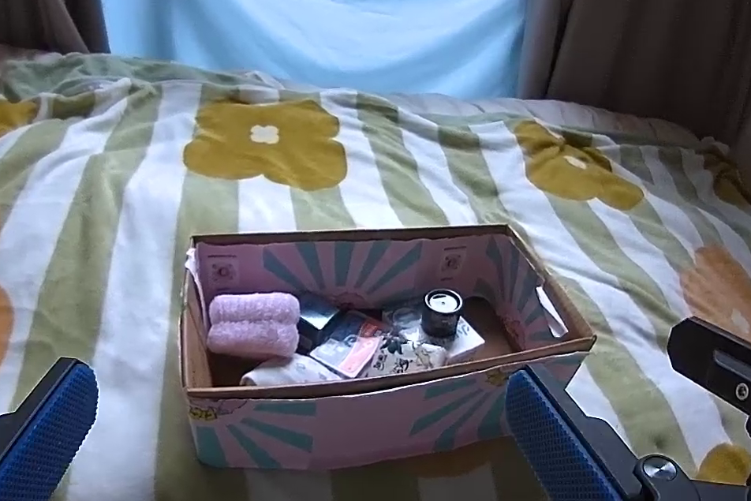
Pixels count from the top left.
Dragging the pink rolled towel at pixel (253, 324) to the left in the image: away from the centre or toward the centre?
away from the centre

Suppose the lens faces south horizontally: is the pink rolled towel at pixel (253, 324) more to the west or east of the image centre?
east

